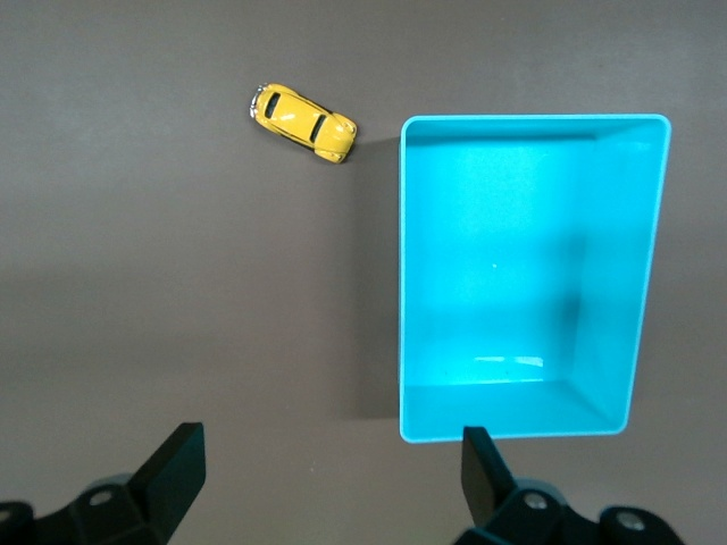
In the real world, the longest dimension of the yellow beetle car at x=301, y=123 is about 11.2 cm.
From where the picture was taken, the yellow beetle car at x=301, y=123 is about 44.1 cm away.
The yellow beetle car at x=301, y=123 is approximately 4.3 cm in width.
